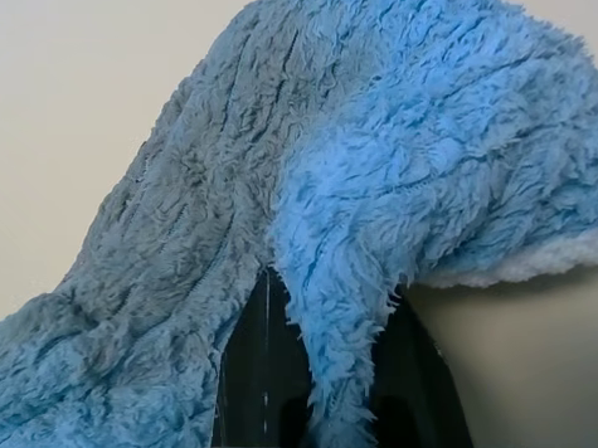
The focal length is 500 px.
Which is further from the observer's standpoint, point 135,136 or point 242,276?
point 135,136

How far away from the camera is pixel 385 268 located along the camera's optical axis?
0.087 m

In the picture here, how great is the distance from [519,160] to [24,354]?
10.4 centimetres

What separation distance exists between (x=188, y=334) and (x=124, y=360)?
0.046 ft

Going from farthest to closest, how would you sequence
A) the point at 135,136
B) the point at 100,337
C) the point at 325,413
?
the point at 135,136
the point at 100,337
the point at 325,413

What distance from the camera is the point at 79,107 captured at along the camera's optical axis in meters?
0.156

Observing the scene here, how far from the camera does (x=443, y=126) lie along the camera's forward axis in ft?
0.302

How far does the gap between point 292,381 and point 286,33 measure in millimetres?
82

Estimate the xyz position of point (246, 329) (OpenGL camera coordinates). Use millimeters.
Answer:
(-10, -19, -89)

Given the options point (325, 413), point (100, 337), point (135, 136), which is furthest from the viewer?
point (135, 136)

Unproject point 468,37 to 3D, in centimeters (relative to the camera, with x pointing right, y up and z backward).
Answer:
(3.3, 3.7, -9.9)

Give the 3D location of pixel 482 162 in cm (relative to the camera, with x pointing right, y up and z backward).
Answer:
(3.3, 1.1, -9.1)

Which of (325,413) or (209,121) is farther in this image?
(209,121)

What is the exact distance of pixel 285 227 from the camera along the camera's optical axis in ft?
0.308

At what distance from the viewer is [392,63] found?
10.3 centimetres

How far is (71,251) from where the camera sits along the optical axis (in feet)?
0.440

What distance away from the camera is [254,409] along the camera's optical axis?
0.074 meters

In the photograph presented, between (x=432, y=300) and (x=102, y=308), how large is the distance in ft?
0.246

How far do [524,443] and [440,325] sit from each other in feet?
0.095

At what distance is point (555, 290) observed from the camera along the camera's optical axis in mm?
111

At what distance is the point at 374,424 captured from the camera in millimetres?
78

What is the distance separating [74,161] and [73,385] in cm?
7.7
